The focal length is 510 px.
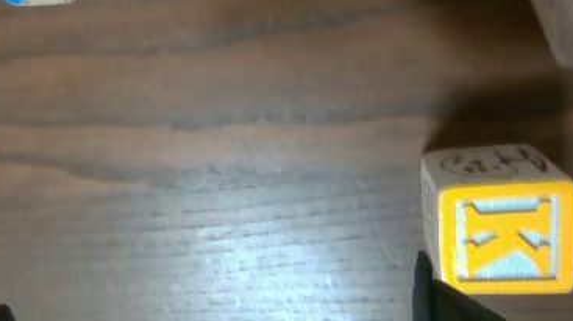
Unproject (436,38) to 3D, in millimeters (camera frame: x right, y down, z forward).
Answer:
(42, -35, 152)

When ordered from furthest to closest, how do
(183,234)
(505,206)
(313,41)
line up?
(183,234) > (313,41) > (505,206)

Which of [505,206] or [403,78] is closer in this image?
[505,206]

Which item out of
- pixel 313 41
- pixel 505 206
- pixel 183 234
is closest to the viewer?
pixel 505 206

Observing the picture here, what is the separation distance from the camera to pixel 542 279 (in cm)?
13.8

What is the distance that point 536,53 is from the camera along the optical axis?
5.95 inches

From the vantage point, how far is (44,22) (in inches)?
6.24

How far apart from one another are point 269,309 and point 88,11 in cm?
12.1

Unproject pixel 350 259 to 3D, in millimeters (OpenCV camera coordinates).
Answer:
(20, 33, 176)

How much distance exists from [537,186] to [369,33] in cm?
6.0

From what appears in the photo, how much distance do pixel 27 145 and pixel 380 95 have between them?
124mm

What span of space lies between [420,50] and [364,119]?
25mm

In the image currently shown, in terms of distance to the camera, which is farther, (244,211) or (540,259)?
(244,211)

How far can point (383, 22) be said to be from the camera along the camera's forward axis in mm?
151

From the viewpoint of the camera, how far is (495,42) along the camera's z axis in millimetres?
151

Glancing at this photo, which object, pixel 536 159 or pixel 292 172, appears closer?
pixel 536 159

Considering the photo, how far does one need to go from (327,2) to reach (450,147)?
0.186 ft

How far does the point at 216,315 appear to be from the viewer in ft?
0.616

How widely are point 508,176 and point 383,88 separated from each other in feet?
0.139

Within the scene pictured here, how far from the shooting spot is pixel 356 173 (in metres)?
0.166

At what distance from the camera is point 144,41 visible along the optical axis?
0.158m

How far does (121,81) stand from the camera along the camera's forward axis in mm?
163

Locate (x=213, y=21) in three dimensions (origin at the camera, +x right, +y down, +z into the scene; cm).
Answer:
(-2.3, -4.3, 15.5)
